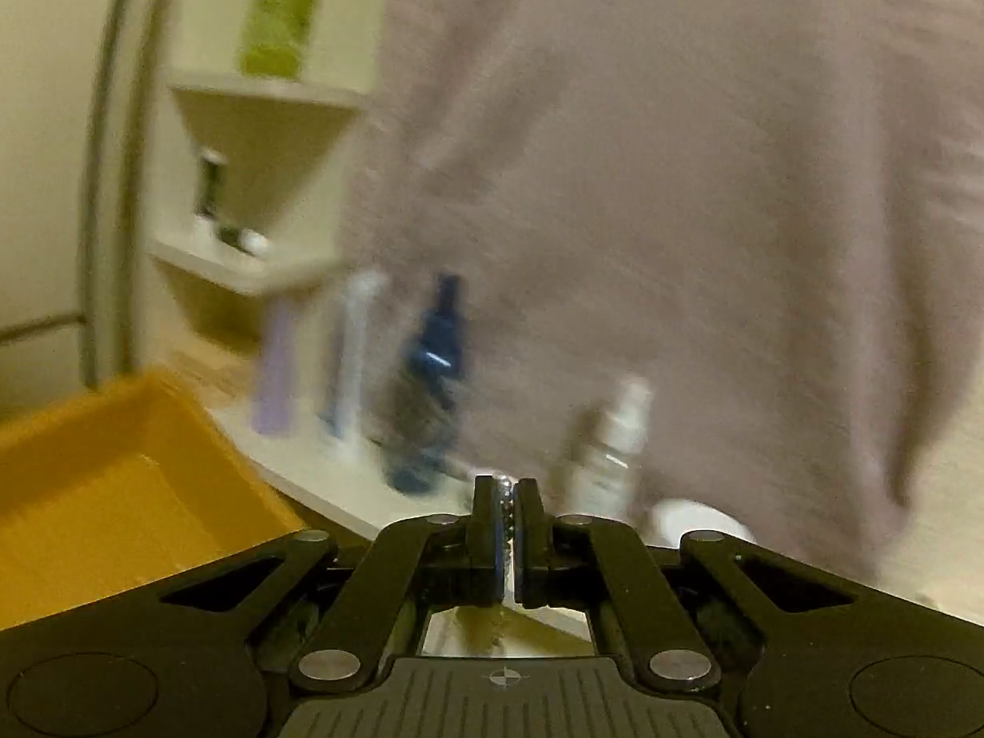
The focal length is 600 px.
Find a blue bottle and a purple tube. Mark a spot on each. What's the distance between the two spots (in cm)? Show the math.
Blue bottle: pixel (427, 386), depth: about 37.1 cm
Purple tube: pixel (276, 368), depth: about 40.6 cm
Gap in the image plane: about 11.5 cm
Depth gap = 40.6 - 37.1 = 3.5 cm
Total distance = sqrt(gap in the image plane^2 + depth gap^2) = sqrt(11.5^2 + 3.5^2) = 12.0 cm
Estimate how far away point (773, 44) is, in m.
0.277
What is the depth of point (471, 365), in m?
0.396
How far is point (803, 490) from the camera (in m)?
0.328
